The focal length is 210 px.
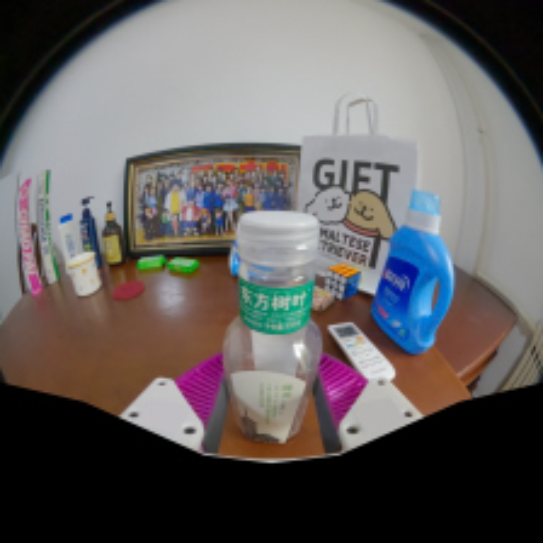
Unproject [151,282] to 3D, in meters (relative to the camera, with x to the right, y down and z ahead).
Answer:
(-0.296, 0.029, 0.457)

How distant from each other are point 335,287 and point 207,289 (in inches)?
10.69

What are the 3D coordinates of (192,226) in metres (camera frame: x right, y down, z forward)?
(-0.244, -0.133, 0.604)

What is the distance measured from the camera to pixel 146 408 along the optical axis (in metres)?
0.064

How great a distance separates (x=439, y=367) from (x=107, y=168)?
1.084m

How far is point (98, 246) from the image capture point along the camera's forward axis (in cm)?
50.5

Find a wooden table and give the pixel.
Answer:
(98,340)

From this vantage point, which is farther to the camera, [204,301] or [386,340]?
[204,301]

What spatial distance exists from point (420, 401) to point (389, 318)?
6.05 inches

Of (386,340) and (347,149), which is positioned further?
(347,149)

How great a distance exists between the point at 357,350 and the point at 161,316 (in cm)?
33.4

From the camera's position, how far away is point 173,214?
0.586 metres

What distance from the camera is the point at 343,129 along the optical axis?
24.24 inches

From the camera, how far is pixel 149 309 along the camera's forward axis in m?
0.360

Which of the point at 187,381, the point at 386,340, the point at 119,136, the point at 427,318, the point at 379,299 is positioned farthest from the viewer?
the point at 119,136

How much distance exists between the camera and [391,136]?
295mm

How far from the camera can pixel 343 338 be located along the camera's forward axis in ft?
0.946

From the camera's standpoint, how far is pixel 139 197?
1.824ft

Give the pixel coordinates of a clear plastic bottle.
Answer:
(272, 328)
